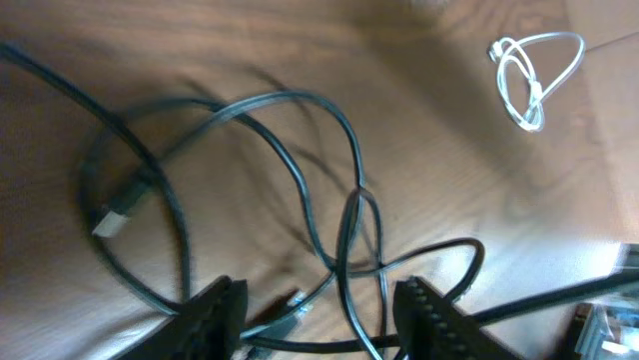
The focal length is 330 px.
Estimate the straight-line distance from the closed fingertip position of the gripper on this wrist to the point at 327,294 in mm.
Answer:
116

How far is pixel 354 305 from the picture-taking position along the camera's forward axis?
217 mm

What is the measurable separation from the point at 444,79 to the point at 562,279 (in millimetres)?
341

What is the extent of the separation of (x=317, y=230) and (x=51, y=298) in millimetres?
131

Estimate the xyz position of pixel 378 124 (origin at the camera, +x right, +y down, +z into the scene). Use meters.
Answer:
(0.044, -0.044, 0.257)

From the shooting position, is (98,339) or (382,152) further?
(382,152)

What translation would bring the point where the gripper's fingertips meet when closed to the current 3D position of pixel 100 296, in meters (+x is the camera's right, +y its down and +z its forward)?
(-0.092, 0.015, 0.038)

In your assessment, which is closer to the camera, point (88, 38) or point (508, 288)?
point (88, 38)

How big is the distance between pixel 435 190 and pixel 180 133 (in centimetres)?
21.9

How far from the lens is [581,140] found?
596 millimetres

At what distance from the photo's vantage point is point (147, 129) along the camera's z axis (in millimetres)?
154

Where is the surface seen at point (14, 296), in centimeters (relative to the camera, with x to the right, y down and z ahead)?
(-11.4, 4.3, 11.8)

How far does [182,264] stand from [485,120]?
1.150 feet

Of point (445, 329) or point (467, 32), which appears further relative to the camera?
point (467, 32)

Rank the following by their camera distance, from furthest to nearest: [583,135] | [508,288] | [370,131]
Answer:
[583,135]
[508,288]
[370,131]

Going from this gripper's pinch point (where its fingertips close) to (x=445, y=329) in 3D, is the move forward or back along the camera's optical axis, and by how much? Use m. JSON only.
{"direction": "back", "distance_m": 0.027}

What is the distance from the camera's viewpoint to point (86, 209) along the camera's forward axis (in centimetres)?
13.5

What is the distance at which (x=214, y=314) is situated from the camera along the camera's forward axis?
7.9 centimetres

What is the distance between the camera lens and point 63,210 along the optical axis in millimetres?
130

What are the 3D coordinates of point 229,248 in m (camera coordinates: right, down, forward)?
(-0.050, 0.036, 0.170)

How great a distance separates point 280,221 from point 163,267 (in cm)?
6.6

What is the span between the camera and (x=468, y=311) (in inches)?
11.74

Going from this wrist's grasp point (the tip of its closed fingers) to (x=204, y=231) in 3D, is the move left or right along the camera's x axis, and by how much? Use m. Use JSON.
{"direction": "left", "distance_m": 0.059}

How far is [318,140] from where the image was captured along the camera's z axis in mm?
217

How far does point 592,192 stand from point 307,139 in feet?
2.11

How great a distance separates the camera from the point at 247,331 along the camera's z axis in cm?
16.8

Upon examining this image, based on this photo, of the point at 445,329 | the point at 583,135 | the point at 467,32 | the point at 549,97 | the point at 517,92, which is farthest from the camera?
the point at 583,135
